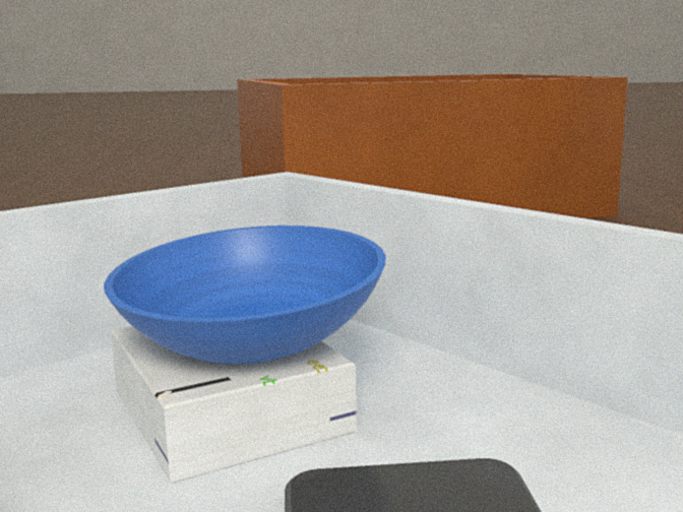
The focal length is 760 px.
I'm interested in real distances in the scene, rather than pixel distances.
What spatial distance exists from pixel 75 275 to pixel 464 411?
0.619 ft

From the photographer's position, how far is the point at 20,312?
34.0cm

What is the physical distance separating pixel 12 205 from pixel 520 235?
60.8 cm

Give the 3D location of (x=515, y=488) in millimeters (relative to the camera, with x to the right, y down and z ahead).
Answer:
(53, 70, 228)

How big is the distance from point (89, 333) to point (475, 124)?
361mm

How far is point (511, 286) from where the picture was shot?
0.320m

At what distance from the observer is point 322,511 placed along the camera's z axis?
0.219 metres

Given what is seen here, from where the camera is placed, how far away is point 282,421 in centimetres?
26.5

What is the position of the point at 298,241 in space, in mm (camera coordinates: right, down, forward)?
(-19, -6, 332)

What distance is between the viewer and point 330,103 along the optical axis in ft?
1.858

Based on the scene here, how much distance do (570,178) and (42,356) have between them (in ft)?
1.502

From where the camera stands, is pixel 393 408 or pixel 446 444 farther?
pixel 393 408

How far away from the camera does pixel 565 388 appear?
309 millimetres

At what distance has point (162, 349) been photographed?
291 mm

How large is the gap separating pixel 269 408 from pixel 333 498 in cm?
4.7

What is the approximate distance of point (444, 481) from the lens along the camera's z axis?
23.3cm

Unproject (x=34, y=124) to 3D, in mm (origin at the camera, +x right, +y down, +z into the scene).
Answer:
(-710, -304, 1768)

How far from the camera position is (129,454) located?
0.270m

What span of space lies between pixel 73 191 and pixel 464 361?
0.621 metres
